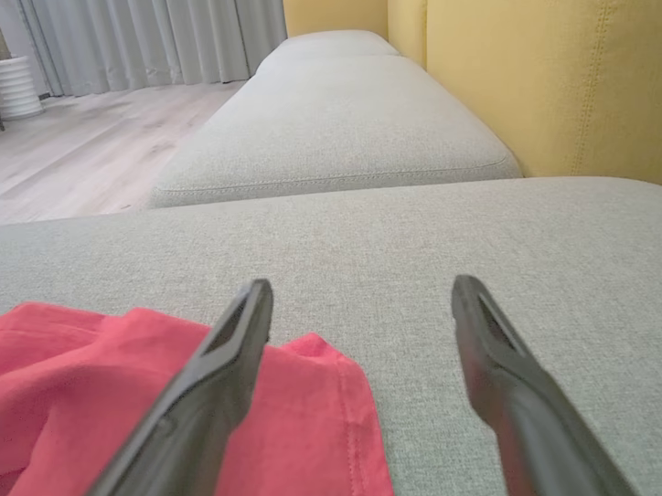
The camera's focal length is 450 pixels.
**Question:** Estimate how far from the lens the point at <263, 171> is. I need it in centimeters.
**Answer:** The estimated depth of the point at <263, 171> from the camera is 63.7 cm.

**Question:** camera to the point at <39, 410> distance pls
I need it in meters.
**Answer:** Looking through the camera, the point at <39, 410> is about 0.153 m away.

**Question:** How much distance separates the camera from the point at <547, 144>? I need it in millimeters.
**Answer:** In camera coordinates, the point at <547, 144> has a depth of 608 mm.

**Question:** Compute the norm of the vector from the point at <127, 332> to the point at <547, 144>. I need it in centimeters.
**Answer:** The actual distance between the point at <127, 332> and the point at <547, 144> is close to 60.4 cm.

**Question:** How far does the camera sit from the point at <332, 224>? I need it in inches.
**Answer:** The camera sees the point at <332, 224> at a depth of 14.9 in.

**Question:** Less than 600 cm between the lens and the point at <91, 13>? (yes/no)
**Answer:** yes

